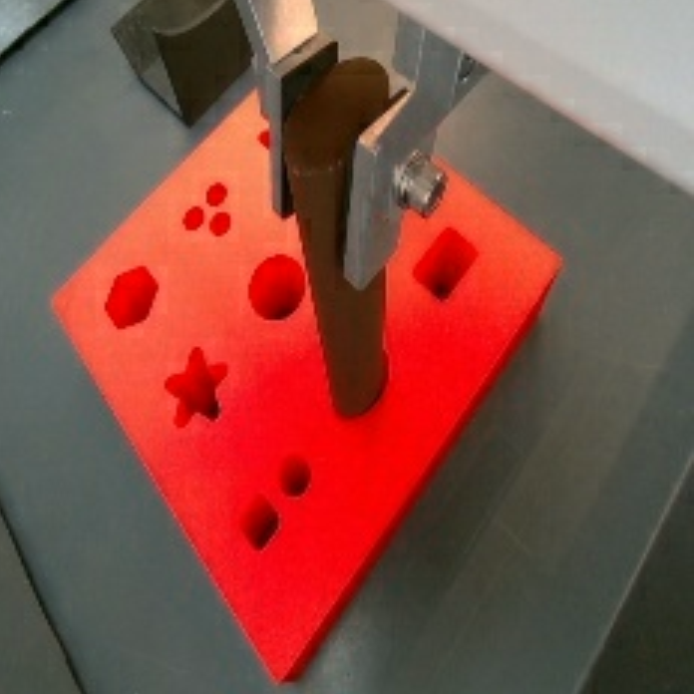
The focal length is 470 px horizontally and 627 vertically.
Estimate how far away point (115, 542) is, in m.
0.293
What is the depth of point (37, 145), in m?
0.443
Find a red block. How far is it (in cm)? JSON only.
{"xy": [285, 501], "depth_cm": 24.0}
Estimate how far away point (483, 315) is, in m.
0.262
